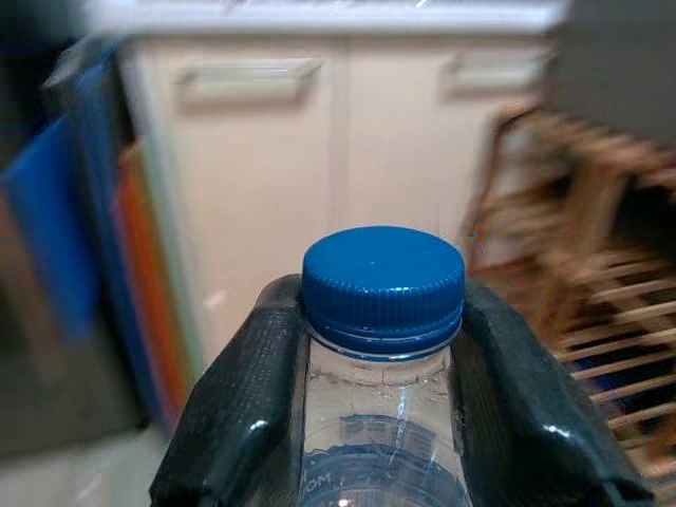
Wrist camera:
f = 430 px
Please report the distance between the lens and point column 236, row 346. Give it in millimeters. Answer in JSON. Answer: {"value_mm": 67}
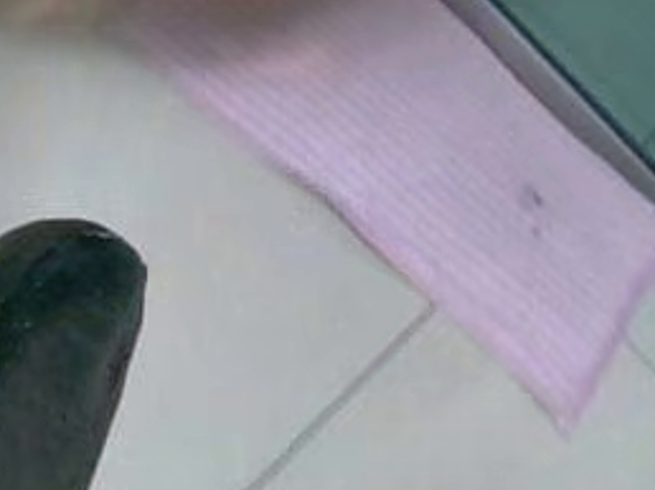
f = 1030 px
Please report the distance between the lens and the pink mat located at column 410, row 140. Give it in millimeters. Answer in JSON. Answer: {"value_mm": 978}
